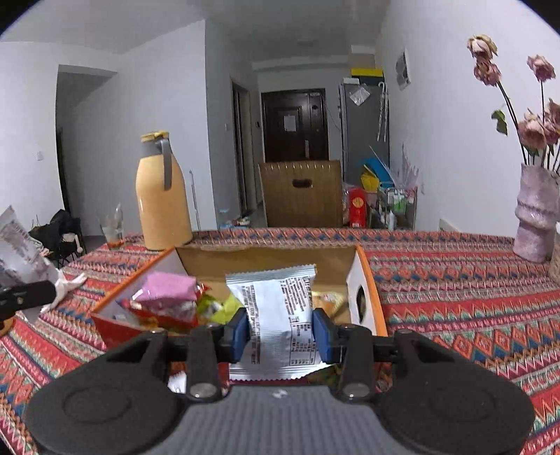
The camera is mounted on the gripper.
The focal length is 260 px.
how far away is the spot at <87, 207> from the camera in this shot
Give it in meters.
3.188 meters

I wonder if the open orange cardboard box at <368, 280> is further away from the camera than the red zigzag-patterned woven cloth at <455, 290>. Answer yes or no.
no

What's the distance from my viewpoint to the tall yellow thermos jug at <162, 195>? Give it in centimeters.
59.9 centimeters

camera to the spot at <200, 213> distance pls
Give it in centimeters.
294.2 centimeters

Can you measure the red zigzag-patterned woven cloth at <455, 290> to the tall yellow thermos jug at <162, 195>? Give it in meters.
0.674 meters

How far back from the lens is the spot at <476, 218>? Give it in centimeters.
94.6 centimeters

